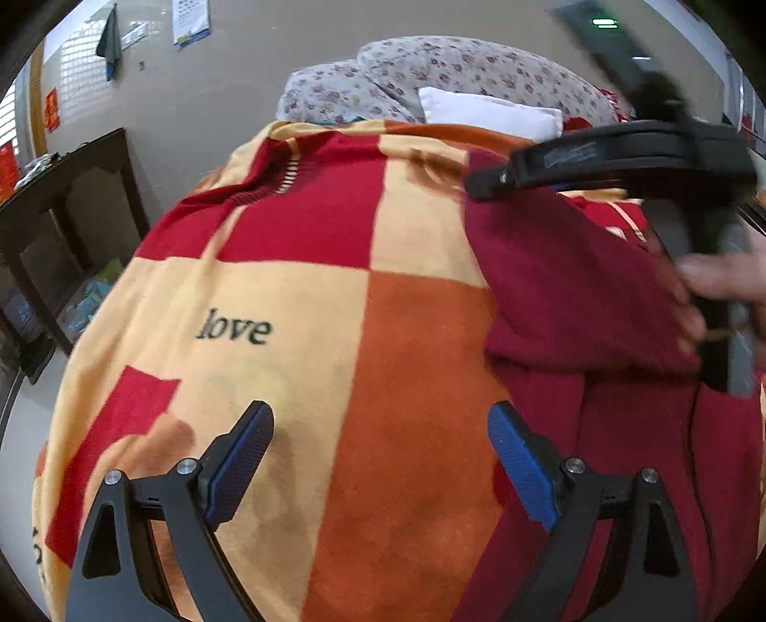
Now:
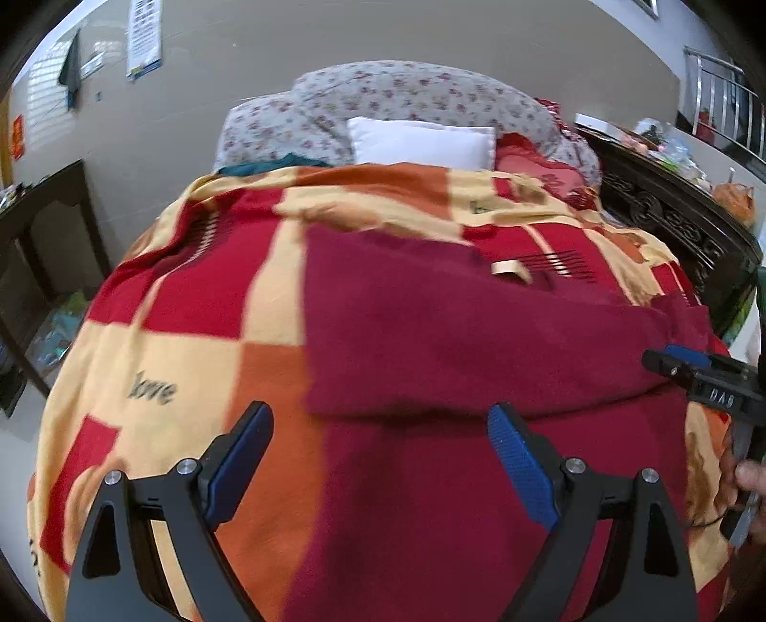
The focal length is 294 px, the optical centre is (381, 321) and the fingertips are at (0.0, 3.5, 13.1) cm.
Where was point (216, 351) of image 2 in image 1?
[333, 281]
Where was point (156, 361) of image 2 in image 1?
[240, 295]
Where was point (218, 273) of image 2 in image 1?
[320, 203]
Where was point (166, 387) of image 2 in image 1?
[256, 325]
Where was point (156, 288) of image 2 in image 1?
[235, 218]
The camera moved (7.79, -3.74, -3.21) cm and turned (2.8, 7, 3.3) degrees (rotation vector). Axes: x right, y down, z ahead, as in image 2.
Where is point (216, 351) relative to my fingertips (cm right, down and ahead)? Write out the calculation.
Same point in image 1: (333, 281)
Lens distortion: too large to triangulate
Depth ≈ 20.6 cm
Right of the camera ≈ -13.0 cm
Down from the camera ≈ 2.4 cm
Offset = (right, down, depth) - fingertips = (-13.0, 2.4, 20.6) - (0.0, 3.5, 13.1) = (-13.0, -1.1, 7.5) cm
If I closed now, would that point be between the fingertips? no
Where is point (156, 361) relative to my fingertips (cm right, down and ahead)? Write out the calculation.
Same point in image 1: (240, 295)
Lens distortion: too large to triangulate
Depth ≈ 19.4 cm
Right of the camera ≈ -19.0 cm
Down from the camera ≈ 3.4 cm
Offset = (right, down, depth) - fingertips = (-19.0, 3.4, 19.4) - (0.0, 3.5, 13.1) = (-19.0, -0.1, 6.3) cm
If I closed now, would that point be between the fingertips? no
